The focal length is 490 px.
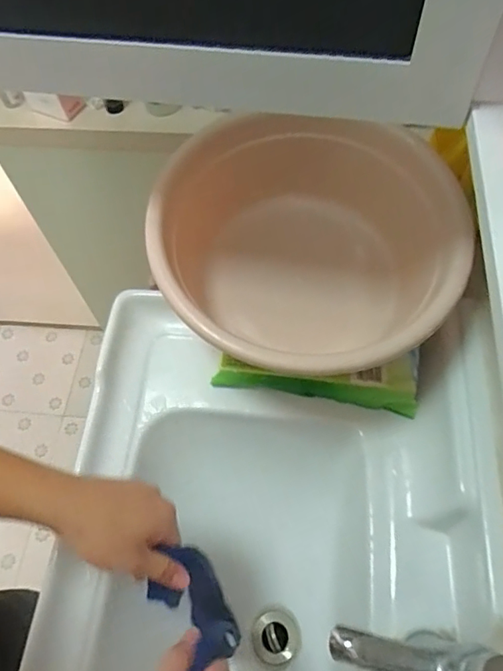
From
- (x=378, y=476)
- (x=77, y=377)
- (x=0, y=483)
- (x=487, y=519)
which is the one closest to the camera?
(x=0, y=483)

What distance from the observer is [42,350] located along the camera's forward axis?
156.2 centimetres

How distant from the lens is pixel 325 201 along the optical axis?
0.68 m

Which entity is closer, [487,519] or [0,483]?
[0,483]

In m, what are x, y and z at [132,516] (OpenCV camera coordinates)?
(-0.099, 0.151, 0.411)

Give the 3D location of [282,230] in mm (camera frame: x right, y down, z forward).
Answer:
(43, -147, 690)

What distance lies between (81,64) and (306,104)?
0.18 metres

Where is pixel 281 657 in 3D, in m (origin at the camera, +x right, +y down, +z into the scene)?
(0.038, 0.408, 0.626)

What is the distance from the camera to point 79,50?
37.9 cm

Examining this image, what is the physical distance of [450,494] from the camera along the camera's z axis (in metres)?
0.55

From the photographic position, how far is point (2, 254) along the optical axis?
1901 mm

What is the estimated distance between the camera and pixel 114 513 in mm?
404

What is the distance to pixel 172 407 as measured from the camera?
0.65 metres

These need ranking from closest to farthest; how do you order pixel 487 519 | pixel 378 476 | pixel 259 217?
1. pixel 487 519
2. pixel 378 476
3. pixel 259 217

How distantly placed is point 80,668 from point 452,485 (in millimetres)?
440

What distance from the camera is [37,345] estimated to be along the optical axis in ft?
5.16

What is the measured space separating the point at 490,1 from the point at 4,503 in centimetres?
47.3

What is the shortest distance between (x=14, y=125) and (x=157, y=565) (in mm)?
783

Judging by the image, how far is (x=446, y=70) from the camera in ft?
1.09

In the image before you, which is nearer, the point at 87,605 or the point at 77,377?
the point at 87,605

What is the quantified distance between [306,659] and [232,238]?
0.55m

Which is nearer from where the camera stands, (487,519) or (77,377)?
(487,519)

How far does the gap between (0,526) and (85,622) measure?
970mm
